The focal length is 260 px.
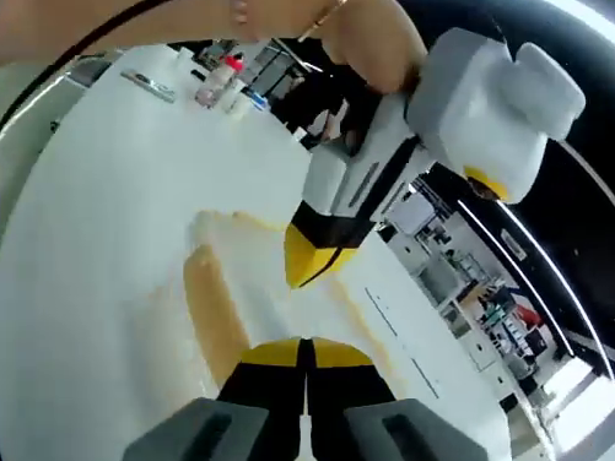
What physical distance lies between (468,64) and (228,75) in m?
0.712

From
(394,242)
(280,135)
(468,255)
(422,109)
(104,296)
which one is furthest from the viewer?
(468,255)

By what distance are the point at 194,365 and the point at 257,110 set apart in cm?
153.6

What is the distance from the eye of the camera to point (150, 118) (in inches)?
14.57

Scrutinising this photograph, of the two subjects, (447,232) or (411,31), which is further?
(447,232)

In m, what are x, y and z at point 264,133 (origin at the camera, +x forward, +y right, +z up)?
(1.040, -0.183, 0.417)

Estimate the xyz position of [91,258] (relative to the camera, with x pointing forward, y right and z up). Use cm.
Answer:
(14.5, -16.4, -2.2)

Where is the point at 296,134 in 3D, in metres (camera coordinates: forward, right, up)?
(1.592, -0.070, 0.622)

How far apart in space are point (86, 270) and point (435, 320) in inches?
38.34

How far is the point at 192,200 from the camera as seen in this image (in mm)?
307

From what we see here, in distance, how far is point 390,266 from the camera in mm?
888

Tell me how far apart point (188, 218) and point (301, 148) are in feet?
4.231

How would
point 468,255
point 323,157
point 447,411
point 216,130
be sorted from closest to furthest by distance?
1. point 323,157
2. point 447,411
3. point 216,130
4. point 468,255

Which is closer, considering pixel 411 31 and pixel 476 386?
pixel 411 31

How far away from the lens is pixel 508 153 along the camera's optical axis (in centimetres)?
8.0

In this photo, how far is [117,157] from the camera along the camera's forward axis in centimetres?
24.1

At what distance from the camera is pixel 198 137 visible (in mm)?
469

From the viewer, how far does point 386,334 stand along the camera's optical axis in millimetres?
442

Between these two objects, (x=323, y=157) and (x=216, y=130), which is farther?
(x=216, y=130)

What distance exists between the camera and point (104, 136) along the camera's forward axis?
24.2 cm

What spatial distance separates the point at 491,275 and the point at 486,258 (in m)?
0.378

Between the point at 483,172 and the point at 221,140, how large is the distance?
57.9cm

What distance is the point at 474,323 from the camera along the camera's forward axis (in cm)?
213.8
